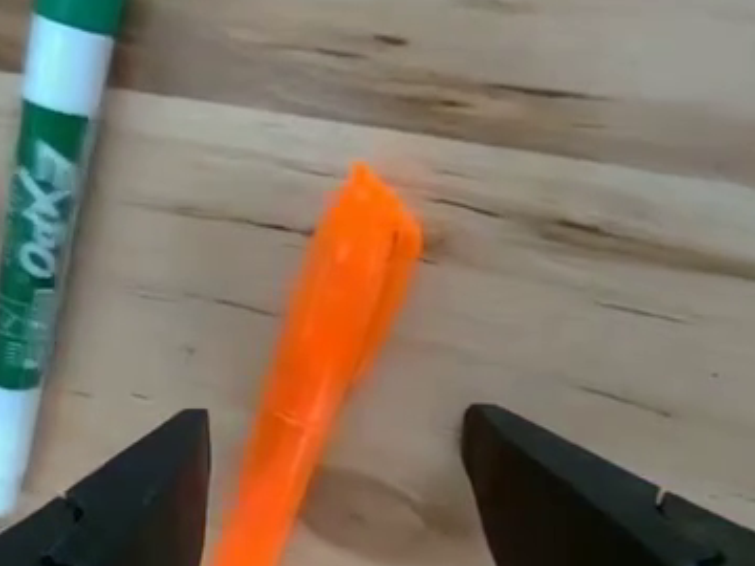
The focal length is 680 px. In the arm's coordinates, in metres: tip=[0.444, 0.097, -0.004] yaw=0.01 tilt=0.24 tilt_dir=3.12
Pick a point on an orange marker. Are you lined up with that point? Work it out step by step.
Orange marker: pixel (305, 388)
Going straight down, the gripper lands at: (353, 420)
Offset right in the image ~ -0.007 m
Offset up in the image ~ 0.008 m
Image right, in the arm's axes = (cos(yaw), sin(yaw)) = (cos(0.01), sin(0.01)) = (1.000, 0.010)
Image up, in the arm's axes = (-sin(yaw), cos(yaw)) = (-0.010, 1.000)
Move = offset right * image right + offset up * image up = -0.007 * (1.000, 0.010) + 0.008 * (-0.010, 1.000) = (-0.007, 0.008) m
New position = tip + move = (0.444, 0.097) + (-0.007, 0.008) = (0.437, 0.105) m
Length of the move = sqrt((-0.007)**2 + 0.008**2) = 0.011 m
Lined up (within 0.02 m)? 0.011 < 0.02, so yes
